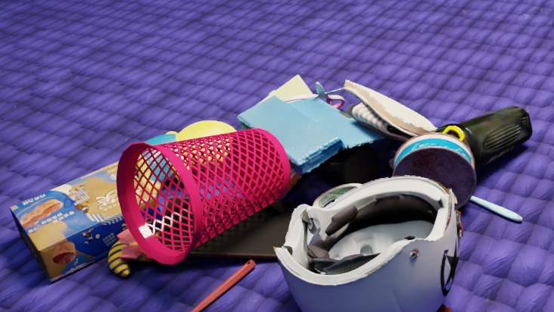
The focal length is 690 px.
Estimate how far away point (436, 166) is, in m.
1.080
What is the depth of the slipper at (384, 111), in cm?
122.1
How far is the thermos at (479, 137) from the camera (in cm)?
119.4
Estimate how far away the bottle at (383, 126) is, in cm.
130.8
